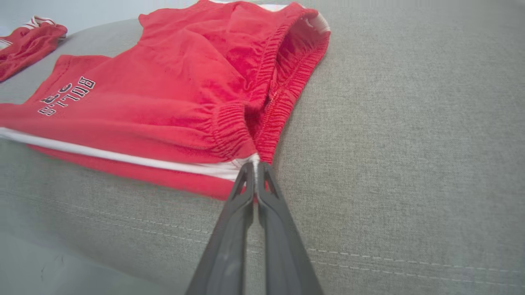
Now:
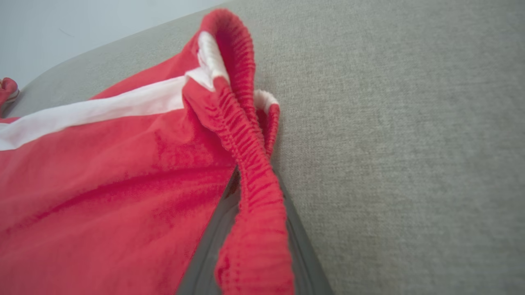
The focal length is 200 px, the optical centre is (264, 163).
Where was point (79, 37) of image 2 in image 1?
[102, 10]
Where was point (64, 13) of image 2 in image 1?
out of view
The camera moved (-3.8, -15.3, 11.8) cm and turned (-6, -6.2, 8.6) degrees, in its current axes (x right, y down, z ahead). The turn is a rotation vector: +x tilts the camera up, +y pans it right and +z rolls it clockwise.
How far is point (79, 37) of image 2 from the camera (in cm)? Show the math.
Same point in image 1: (102, 10)
Lens distortion: too large to triangulate
Depth by eye ≈ 55.4 cm
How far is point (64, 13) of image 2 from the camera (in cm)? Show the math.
Same point in image 1: out of view, so can't triangulate
Depth by eye ≈ 49.8 cm
